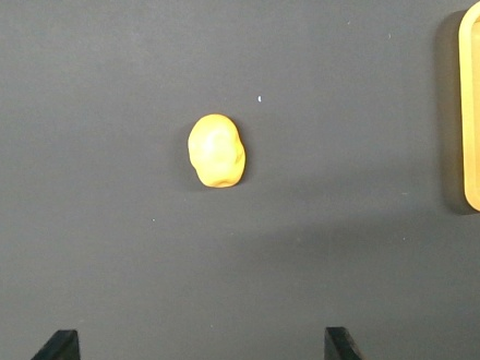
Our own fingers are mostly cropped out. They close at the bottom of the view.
[request] Along the approach vector, what's the offset from the TCP to the potato at (217, 151)?
[reply] 35.5 cm
[request] For the gripper to line up with the potato at (217, 151), what vertical move in the tool frame is needed?
[reply] up 8.6 cm
